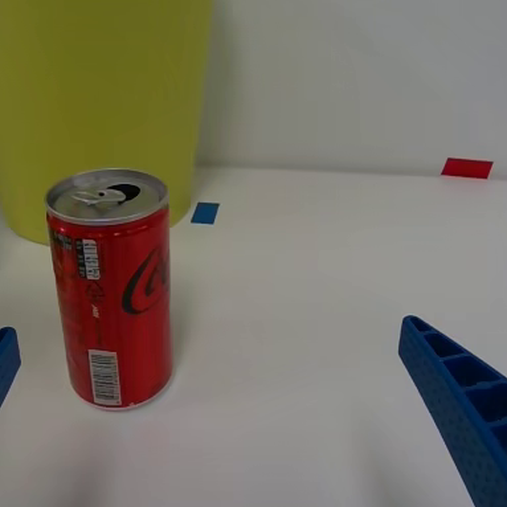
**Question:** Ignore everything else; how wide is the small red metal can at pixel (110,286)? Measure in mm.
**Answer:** Approximately 49 mm.

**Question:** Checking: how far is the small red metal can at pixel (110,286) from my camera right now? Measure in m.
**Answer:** I'd say 0.212 m.

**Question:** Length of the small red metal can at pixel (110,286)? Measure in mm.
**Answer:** Estimated 110 mm.

